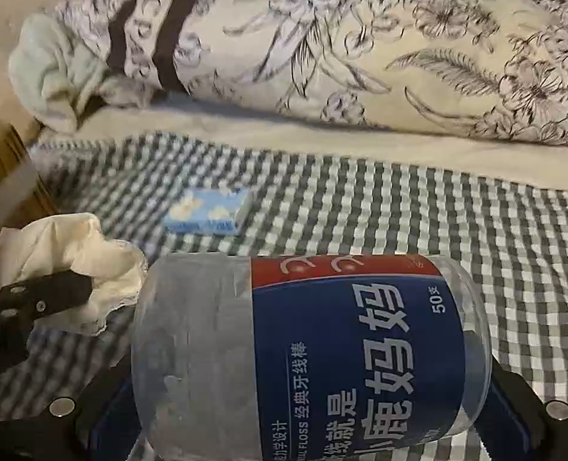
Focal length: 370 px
Question: How much further from the camera does point x=223, y=26 appear to be than the bedspread ahead located at x=210, y=210? Answer in a sentence.
Answer: The depth offset of point x=223, y=26 relative to the bedspread ahead located at x=210, y=210 is 6.9 centimeters.

Question: How much distance separates the camera from the cloth located at x=71, y=246? Answer in a sentence.
Answer: The range from the camera to the cloth located at x=71, y=246 is 15.6 centimeters.

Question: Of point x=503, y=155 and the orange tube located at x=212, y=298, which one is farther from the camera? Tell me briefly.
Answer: The camera can't see the orange tube from here.

Question: For point x=163, y=251 and the blue label located at x=311, y=359, whose distance to the camera is larger? Answer in a sentence.
Answer: Between point x=163, y=251 and the blue label located at x=311, y=359, the greater distance from the camera belongs to point x=163, y=251.

